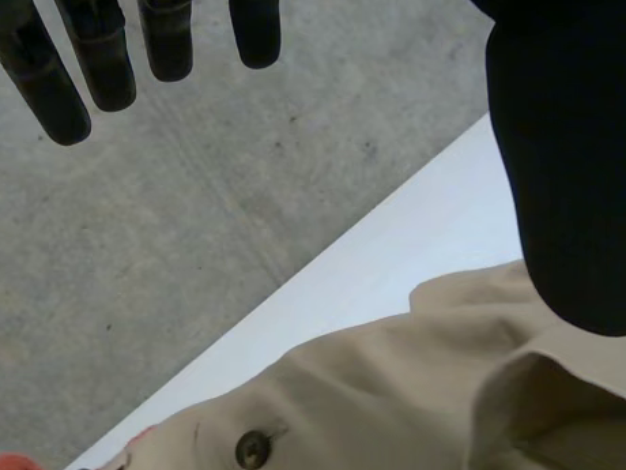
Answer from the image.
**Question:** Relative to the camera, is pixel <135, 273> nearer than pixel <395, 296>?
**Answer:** No

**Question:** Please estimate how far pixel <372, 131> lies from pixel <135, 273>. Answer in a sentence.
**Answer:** The actual distance between pixel <372, 131> and pixel <135, 273> is close to 38 cm.

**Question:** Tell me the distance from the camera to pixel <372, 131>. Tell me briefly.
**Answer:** Pixel <372, 131> has a depth from the camera of 76 cm.

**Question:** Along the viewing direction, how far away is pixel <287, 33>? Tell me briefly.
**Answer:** The scene depth at pixel <287, 33> is 70 cm.

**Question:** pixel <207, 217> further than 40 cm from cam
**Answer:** Yes

